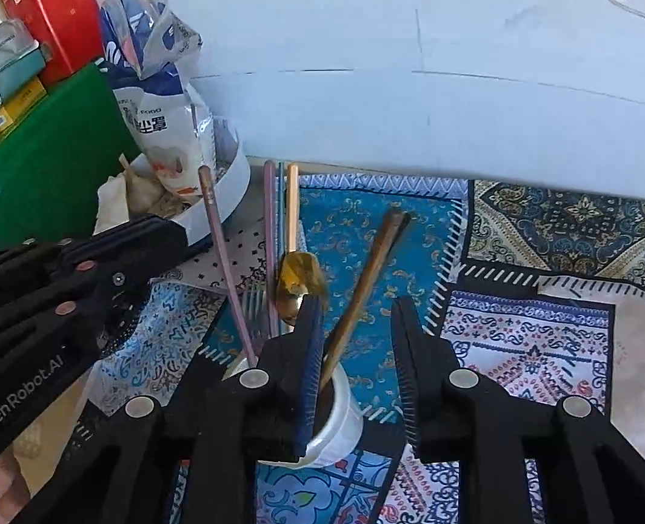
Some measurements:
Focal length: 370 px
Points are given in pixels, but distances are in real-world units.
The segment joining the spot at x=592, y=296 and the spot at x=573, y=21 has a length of two hundred fifty-one millimetres.
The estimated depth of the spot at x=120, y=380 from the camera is three hundred eighty-two millimetres.
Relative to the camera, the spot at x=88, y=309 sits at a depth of ninety-four millimetres.
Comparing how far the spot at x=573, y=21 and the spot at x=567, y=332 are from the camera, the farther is the spot at x=567, y=332.
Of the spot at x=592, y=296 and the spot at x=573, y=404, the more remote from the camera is the spot at x=592, y=296.
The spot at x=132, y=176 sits four hundred twenty-eight millimetres from the camera.
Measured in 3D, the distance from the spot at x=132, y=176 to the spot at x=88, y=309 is three hundred ninety-six millimetres.
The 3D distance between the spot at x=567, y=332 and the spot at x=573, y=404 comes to two hundred eighty-two millimetres.
